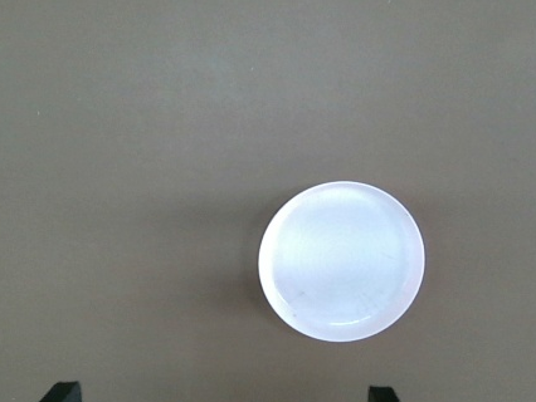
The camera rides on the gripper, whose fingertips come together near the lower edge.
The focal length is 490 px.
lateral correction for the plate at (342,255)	right
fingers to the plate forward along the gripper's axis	392mm
